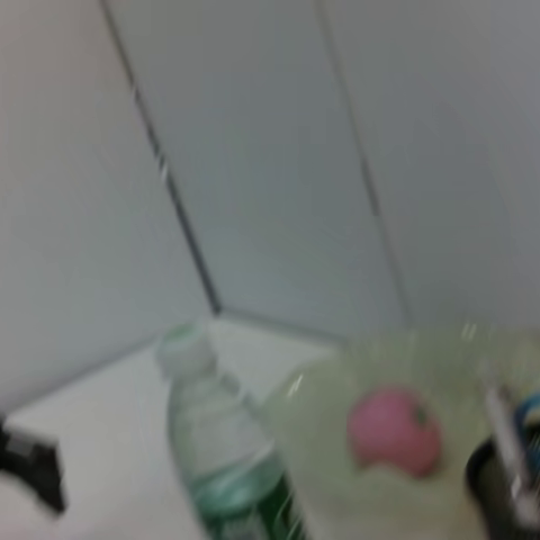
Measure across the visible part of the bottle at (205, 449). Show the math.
Real span ≈ 5.2 cm
Edge pixels: (175, 463), (261, 424)
Span in pixels = √((261 - 175)² + (463 - 424)²) = 94 px
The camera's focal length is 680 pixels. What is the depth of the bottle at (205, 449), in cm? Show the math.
Distance from the camera = focal length × real span / span in pixels = 680 × 5.2 / 94 = 37.6 cm
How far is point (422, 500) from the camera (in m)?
0.403
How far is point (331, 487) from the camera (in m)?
0.418
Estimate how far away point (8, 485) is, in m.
0.673
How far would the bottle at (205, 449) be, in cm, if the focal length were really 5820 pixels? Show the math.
Distance from the camera = focal length × real span / span in pixels = 5820 × 5.2 / 94 = 322.0 cm
